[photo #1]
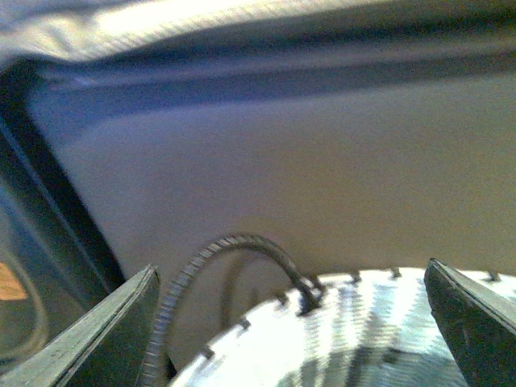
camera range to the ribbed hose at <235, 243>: 0.230 meters.
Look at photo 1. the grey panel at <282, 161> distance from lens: 0.246 meters.
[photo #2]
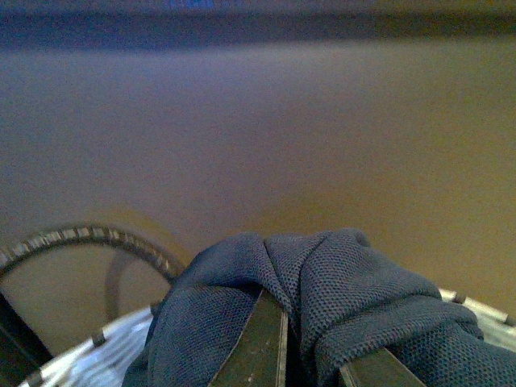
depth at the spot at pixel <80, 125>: 0.203 meters.
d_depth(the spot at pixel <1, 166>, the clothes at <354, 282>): 0.144 meters.
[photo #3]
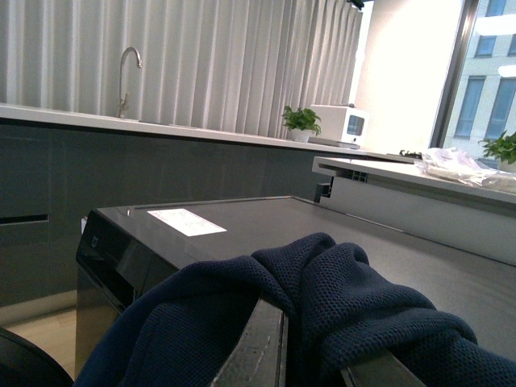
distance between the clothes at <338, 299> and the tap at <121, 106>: 1.944 meters.
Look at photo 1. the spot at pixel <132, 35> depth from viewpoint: 0.173 meters.
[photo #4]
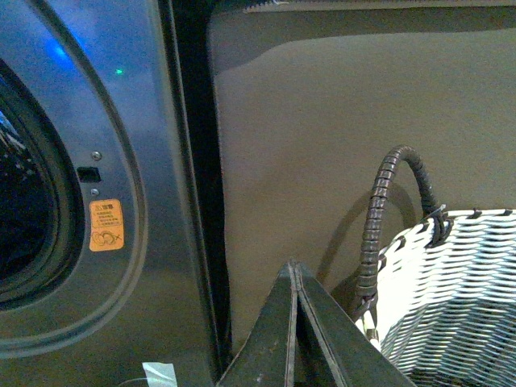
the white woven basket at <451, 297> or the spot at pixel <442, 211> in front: The spot at pixel <442, 211>.
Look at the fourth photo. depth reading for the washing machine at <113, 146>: 0.285 meters.
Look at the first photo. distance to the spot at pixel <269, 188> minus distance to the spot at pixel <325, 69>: 0.054 meters.
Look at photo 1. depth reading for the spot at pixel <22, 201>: 0.274 meters.
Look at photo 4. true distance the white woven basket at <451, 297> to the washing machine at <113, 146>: 0.404 meters.
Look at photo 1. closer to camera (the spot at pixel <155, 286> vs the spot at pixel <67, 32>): The spot at pixel <155, 286>.
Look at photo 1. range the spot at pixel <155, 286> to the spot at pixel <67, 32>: 0.162 meters.
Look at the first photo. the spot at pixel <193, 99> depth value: 0.224 meters.
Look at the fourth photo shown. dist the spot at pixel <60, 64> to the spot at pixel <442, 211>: 0.351 meters.
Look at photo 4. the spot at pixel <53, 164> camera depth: 0.299 meters.
